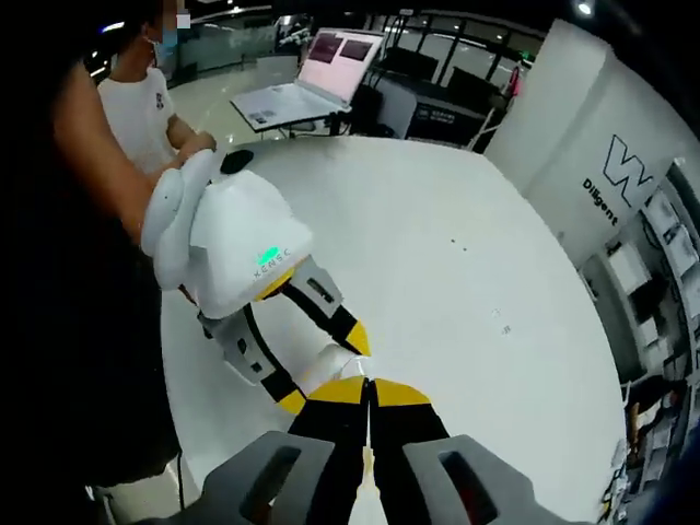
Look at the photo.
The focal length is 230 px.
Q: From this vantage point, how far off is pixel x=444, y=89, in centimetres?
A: About 230.0 centimetres.
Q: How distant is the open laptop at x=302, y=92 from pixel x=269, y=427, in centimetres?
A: About 84.3 centimetres.
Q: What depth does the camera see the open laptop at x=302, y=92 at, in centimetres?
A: About 55.7 centimetres.
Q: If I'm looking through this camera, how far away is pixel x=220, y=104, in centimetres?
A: About 234.3 centimetres.
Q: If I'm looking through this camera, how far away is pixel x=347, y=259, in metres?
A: About 0.410 metres.
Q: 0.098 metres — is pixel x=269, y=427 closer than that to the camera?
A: No.
